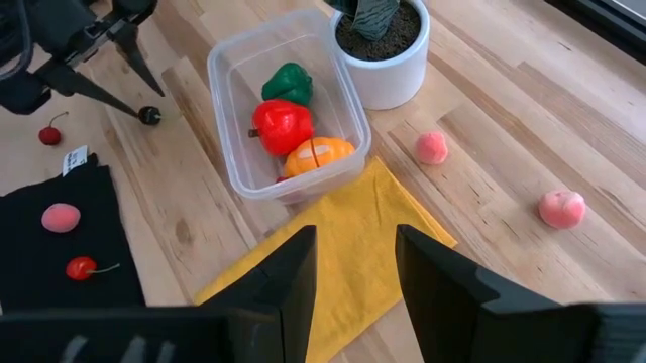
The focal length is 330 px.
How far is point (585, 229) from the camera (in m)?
0.282
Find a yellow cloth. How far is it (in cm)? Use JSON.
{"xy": [357, 215], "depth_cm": 31.5}
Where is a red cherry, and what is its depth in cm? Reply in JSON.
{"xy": [82, 266], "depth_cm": 34.6}
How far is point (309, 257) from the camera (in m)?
0.084
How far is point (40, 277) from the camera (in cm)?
35.8
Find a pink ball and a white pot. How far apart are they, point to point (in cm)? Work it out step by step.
Pink ball: pixel (561, 205), depth ≈ 26.7 cm
White pot: pixel (389, 80), depth ≈ 30.8 cm
Offset across the image ≈ 17.7 cm
Depth offset = 30.8 − 26.7 = 4.1 cm
Distance = √(offset across the image² + depth offset²) = √(17.7² + 4.1²) = 18.2 cm
